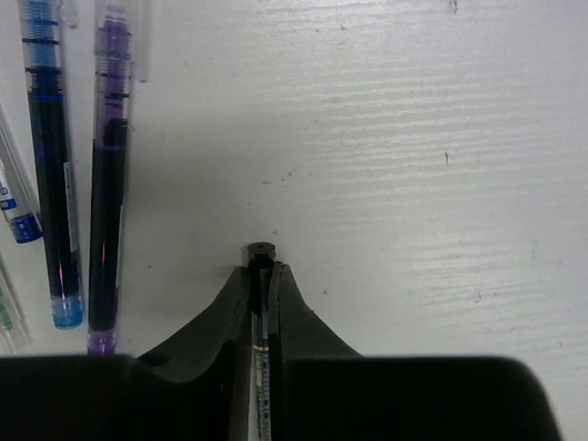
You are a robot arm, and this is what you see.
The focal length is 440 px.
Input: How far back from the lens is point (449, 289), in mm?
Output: about 158 millimetres
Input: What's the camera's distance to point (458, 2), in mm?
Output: about 129 millimetres
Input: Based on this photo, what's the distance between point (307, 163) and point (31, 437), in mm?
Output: about 119 millimetres
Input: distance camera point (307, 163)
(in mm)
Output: about 142 millimetres
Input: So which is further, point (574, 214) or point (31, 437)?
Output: point (574, 214)
